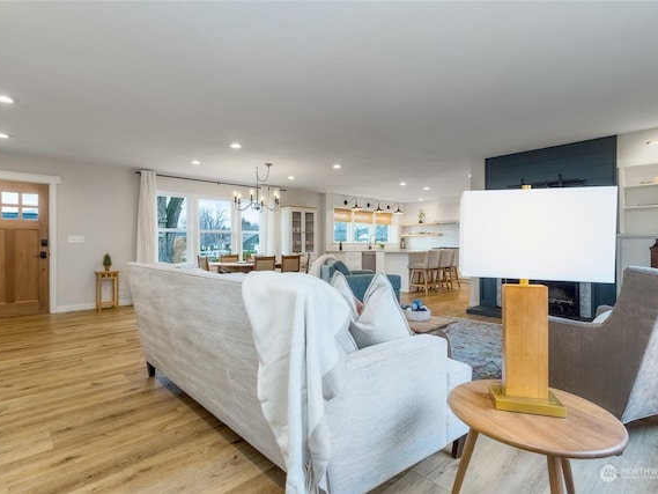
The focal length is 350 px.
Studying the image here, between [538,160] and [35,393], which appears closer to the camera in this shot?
[35,393]

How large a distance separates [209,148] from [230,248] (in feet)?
9.95

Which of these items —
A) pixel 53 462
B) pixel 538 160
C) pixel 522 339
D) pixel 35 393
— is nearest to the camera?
pixel 522 339

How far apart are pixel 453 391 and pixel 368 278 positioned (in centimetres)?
251

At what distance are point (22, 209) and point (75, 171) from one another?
91cm

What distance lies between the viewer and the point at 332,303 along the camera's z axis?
48.3 inches

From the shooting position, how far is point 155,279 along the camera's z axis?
233 centimetres

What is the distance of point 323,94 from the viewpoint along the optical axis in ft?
9.91

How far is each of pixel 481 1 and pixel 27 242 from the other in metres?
6.31

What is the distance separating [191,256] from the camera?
6.79m

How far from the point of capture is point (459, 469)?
4.33ft

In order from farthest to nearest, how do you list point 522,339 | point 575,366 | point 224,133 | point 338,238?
point 338,238 → point 224,133 → point 575,366 → point 522,339

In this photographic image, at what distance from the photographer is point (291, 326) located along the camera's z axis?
3.78 feet

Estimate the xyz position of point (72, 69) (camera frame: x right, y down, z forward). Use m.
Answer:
(-1.88, -1.30, 2.52)

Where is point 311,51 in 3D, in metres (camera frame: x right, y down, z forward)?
(-0.12, -1.29, 2.34)

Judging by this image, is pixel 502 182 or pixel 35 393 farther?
pixel 502 182

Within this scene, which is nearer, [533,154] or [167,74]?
[167,74]

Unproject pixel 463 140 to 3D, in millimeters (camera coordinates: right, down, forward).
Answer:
(1670, -1330, 4502)

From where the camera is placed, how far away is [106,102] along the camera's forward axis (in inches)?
122

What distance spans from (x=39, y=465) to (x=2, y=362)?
6.95 ft

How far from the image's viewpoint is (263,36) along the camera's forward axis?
2.16 meters

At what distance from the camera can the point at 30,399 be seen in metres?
2.40

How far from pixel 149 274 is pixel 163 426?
97 centimetres
